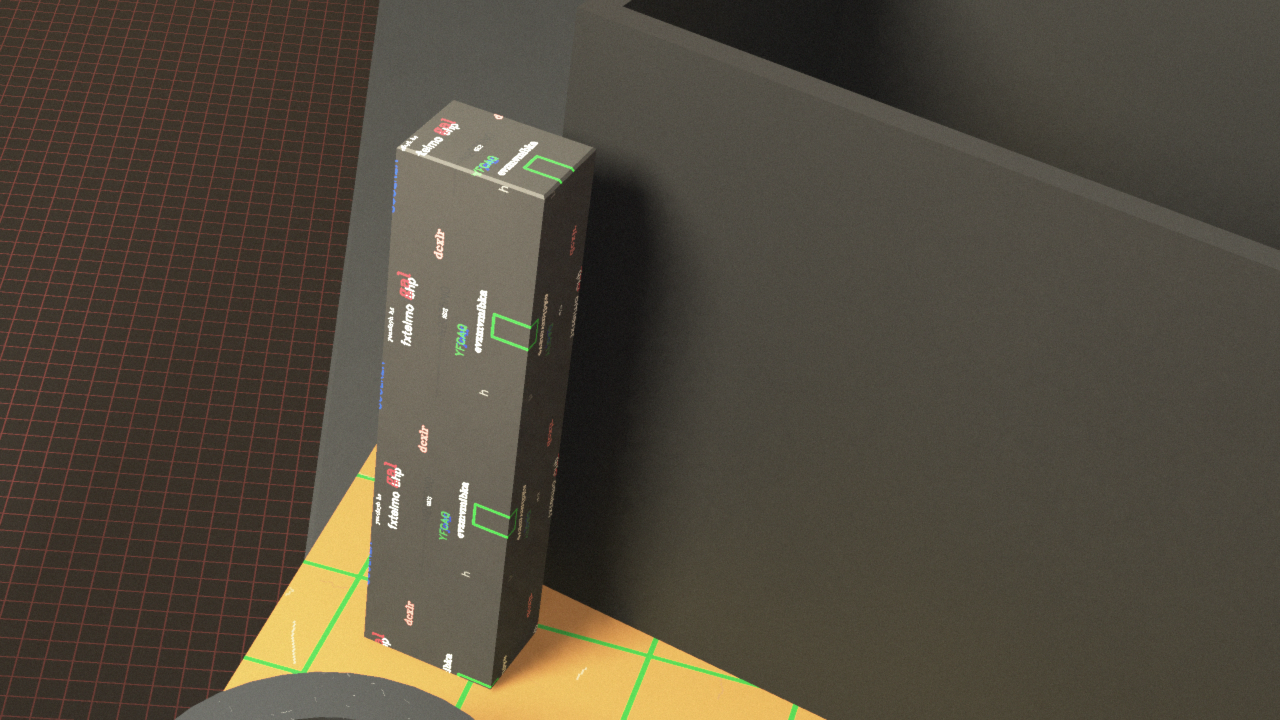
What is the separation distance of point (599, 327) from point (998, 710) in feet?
0.57

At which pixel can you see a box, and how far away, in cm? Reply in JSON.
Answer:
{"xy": [473, 386], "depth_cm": 71.4}

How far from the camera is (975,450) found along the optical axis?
0.70 m

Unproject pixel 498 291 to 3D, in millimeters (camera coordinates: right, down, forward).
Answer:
(-41, -20, 692)

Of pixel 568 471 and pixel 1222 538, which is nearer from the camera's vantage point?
pixel 1222 538

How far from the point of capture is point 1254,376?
0.65 m

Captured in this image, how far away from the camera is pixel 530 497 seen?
74.8 centimetres

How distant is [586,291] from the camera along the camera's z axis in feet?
2.46

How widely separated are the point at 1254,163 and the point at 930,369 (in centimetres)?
19.4

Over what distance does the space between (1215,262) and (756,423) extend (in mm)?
165

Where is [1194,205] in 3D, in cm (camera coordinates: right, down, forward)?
(19.8, -5.5, 84.5)

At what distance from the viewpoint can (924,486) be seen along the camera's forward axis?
719 millimetres

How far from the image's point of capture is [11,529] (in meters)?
2.16

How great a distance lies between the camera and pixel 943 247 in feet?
2.22

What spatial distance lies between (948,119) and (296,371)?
1596 millimetres

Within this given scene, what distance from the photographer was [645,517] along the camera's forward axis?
784 millimetres

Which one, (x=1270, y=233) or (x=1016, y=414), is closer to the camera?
(x=1016, y=414)
